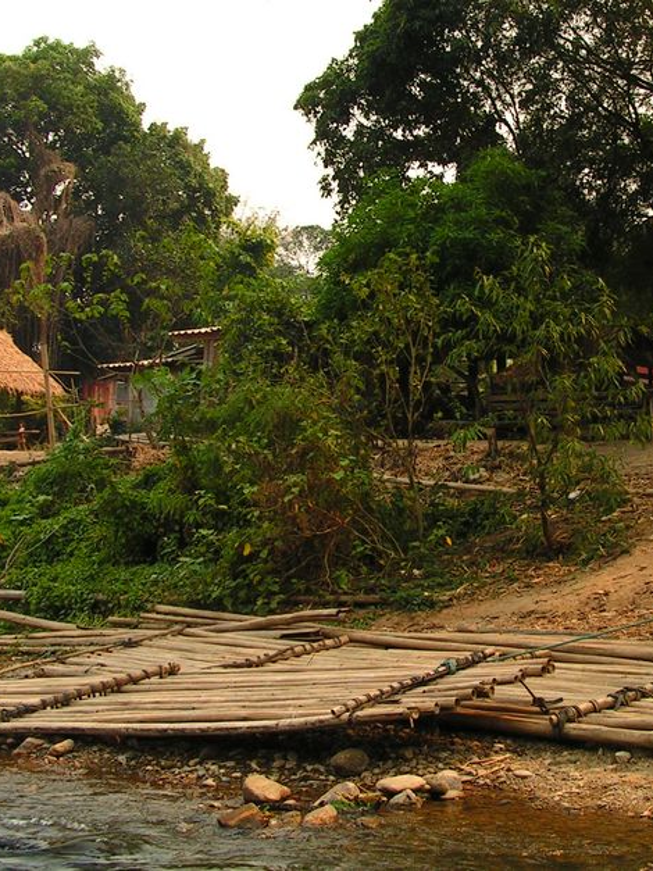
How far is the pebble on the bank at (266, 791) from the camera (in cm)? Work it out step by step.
Edges: (241, 783), (291, 798)
Physical size ≈ 19.9 cm
Apparent size = √((291 - 241)² + (798 - 783)²) = 52 px
Focal length ≈ 1130 px
Depth = focal length × physical size / apparent size = 1130 × 19.9 / 52 = 432.4 cm
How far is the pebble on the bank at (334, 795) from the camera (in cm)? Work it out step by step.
Edges: (312, 804), (360, 797)
Physical size ≈ 18.6 cm
Apparent size = √((360 - 312)² + (804 - 797)²) = 49 px
Depth = focal length × physical size / apparent size = 1130 × 18.6 / 49 = 428.9 cm
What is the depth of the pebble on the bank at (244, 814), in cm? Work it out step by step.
Edges: (217, 817), (266, 815)
Physical size ≈ 17.7 cm
Apparent size = √((266 - 217)² + (817 - 815)²) = 49 px
Depth = focal length × physical size / apparent size = 1130 × 17.7 / 49 = 408.2 cm
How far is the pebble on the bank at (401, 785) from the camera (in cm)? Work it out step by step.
Edges: (375, 788), (426, 780)
Physical size ≈ 19.7 cm
Apparent size = √((426 - 375)² + (788 - 780)²) = 52 px
Depth = focal length × physical size / apparent size = 1130 × 19.7 / 52 = 428.1 cm
